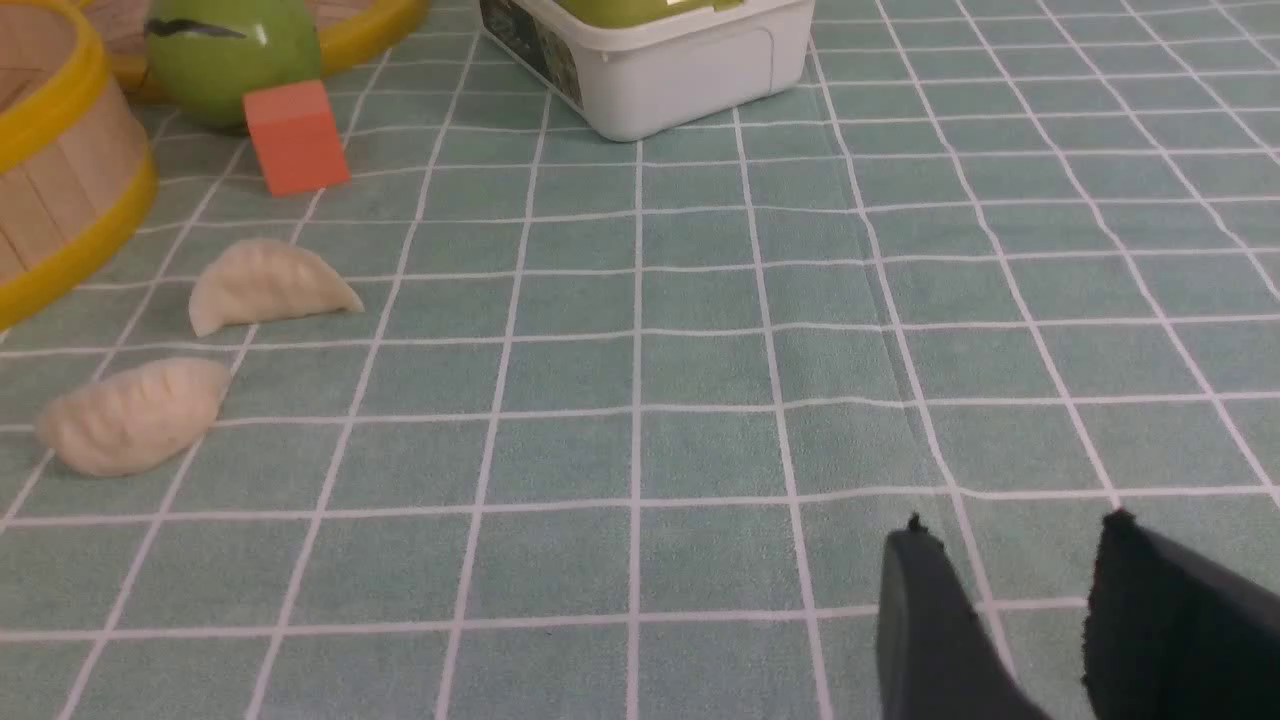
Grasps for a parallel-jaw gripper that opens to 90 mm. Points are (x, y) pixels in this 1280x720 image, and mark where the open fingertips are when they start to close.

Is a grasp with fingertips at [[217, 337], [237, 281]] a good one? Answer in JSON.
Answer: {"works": true}

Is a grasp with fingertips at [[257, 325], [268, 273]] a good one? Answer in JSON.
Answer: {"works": true}

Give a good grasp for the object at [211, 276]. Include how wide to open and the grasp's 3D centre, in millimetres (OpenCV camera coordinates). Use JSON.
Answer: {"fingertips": [[264, 338], [353, 262]], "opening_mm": 49, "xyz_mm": [-131, -30, 344]}

